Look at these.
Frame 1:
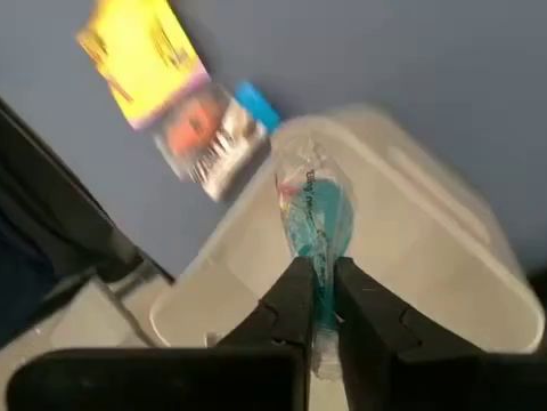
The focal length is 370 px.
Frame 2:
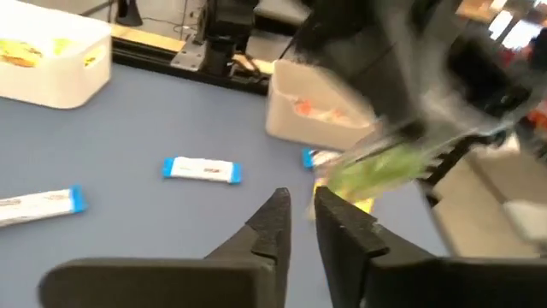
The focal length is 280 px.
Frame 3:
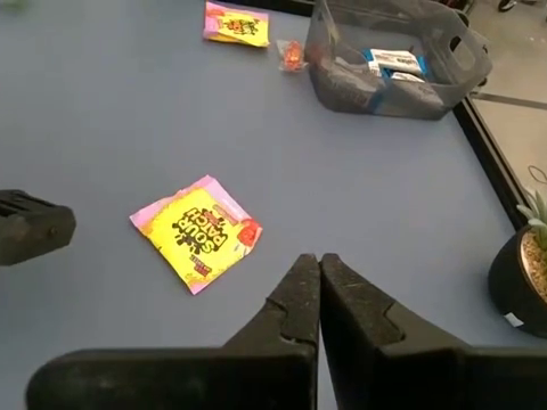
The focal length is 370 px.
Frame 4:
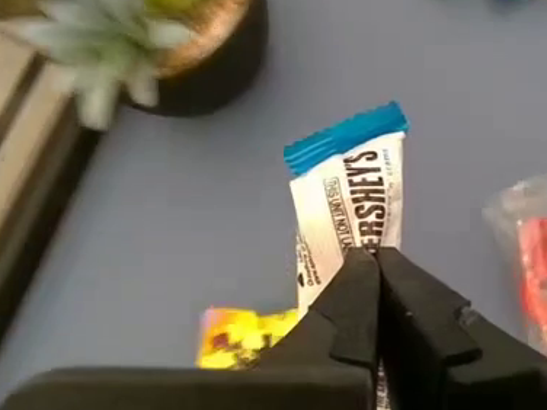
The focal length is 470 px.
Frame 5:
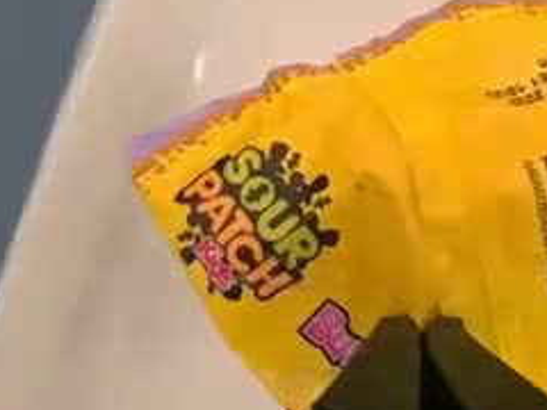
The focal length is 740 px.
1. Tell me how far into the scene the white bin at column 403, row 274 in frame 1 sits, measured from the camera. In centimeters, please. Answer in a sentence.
The white bin at column 403, row 274 in frame 1 sits 23.7 cm from the camera.
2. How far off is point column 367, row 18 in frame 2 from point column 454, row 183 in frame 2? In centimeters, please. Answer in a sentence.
distance from point column 454, row 183 in frame 2 to point column 367, row 18 in frame 2 is roughly 225.6 cm
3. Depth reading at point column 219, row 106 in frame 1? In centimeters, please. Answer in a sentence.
The camera is separated from point column 219, row 106 in frame 1 by 23.3 cm.
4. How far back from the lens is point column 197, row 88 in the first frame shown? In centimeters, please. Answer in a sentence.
Relative to the camera, point column 197, row 88 in the first frame shown sits at a depth of 23.5 cm.
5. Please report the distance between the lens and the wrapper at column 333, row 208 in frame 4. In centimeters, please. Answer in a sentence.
The depth of the wrapper at column 333, row 208 in frame 4 is 11.5 cm.
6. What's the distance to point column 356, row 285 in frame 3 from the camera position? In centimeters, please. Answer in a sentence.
The depth at point column 356, row 285 in frame 3 is 8.3 cm.
